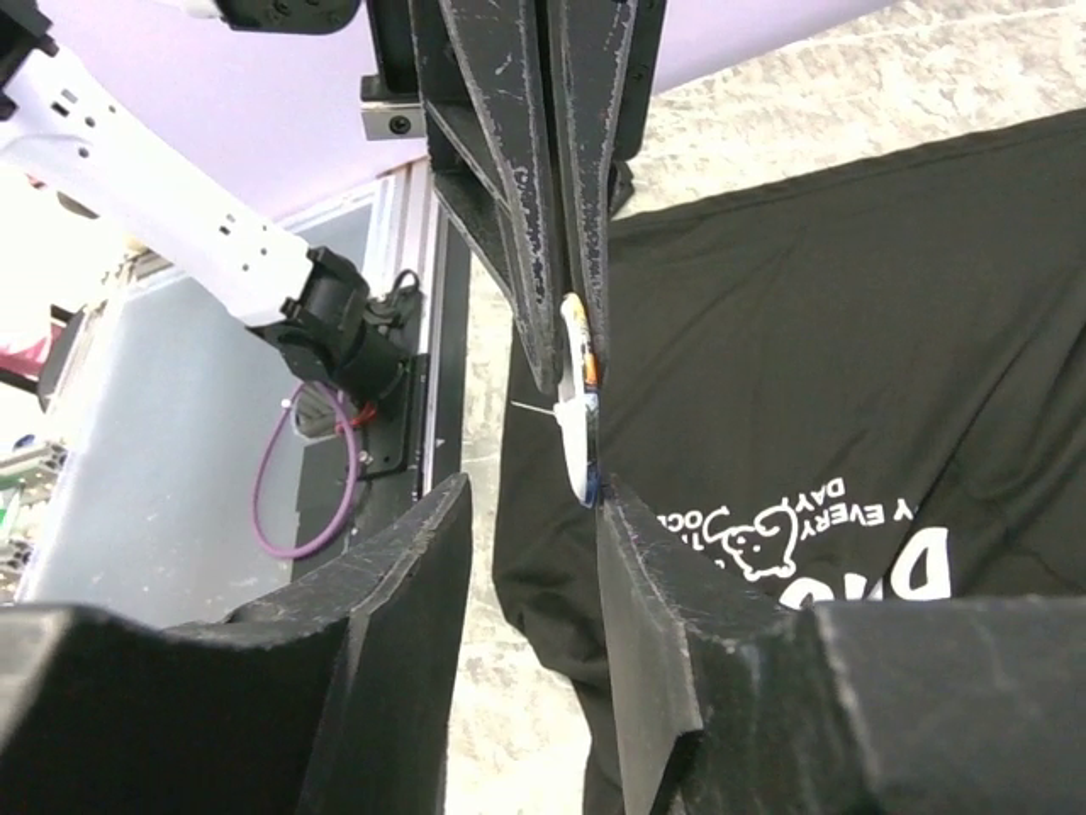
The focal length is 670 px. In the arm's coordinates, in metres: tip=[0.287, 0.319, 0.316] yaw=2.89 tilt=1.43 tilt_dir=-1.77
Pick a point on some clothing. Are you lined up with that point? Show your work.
Clothing: pixel (845, 381)
Going straight down, the gripper lands at: (744, 683)
Error right in the picture: about 0.093 m
Error up in the picture: about 0.184 m
Picture right, in the arm's axes = (cos(yaw), sin(yaw)) = (cos(2.89), sin(2.89)) = (-0.969, 0.249)
Picture up, in the arm's axes = (-sin(yaw), cos(yaw)) = (-0.249, -0.969)
Move = error right * picture right + error up * picture up = 0.093 * (-0.969, 0.249) + 0.184 * (-0.249, -0.969) = (-0.136, -0.155) m
Target = tip + move = (0.287, 0.319) + (-0.136, -0.155) = (0.151, 0.164) m
Distance to move = sqrt((-0.136)^2 + (-0.155)^2) = 0.206 m
Lined up (within 0.02 m)? 0.206 >= 0.02, so no
